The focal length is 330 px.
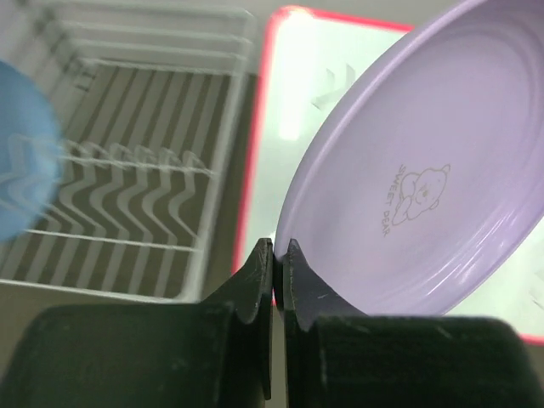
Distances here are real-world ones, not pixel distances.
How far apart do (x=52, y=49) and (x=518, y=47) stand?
0.604m

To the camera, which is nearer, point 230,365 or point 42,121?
point 230,365

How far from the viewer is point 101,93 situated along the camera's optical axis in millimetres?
515

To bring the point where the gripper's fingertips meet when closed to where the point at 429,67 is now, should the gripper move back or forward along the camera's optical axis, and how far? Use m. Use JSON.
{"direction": "back", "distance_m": 0.018}

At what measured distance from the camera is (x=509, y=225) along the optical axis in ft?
0.711

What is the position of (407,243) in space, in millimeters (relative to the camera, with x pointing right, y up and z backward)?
(79, -24, -201)

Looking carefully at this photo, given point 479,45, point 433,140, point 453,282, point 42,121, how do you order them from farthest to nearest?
point 42,121
point 453,282
point 433,140
point 479,45

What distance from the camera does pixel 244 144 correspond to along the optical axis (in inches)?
18.98

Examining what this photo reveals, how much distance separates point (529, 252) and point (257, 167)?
0.995 feet

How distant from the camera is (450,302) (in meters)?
0.218

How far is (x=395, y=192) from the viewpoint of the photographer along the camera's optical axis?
17.0cm

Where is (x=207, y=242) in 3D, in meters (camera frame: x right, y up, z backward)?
(-0.084, -0.047, -0.407)

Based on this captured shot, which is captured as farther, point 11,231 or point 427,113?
point 11,231

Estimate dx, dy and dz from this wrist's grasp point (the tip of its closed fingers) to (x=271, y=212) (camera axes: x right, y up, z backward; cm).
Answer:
(-0.6, 1.1, -19.7)

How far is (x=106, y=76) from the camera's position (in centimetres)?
53.2

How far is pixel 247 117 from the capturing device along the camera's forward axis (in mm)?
504

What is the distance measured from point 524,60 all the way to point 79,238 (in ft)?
1.490

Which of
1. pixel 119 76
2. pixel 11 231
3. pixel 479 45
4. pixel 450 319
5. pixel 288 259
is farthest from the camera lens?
pixel 119 76

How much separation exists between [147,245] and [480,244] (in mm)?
349

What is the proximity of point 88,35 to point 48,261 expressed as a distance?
355mm

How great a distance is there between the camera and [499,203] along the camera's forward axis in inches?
8.38

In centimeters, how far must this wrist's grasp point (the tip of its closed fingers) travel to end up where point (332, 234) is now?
2.8

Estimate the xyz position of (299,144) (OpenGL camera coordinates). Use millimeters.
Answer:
(23, 60, -336)

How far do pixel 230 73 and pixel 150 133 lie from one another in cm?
16.4

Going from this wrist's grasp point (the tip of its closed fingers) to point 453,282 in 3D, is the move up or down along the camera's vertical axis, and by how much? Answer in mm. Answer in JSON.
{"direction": "down", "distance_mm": 33}

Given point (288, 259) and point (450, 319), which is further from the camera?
point (288, 259)

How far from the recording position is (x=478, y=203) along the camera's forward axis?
0.209 meters
